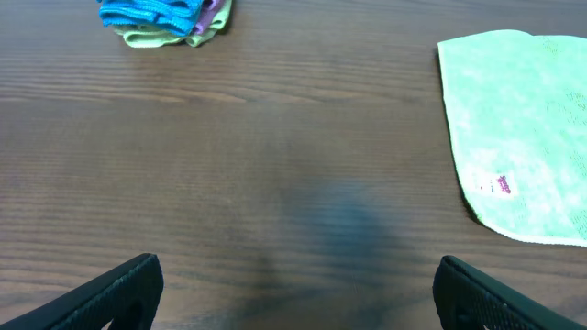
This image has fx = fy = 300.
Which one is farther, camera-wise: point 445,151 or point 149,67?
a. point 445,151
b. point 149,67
b
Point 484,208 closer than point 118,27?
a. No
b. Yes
b
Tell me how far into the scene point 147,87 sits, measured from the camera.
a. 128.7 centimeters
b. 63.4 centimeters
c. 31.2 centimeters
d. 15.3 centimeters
c
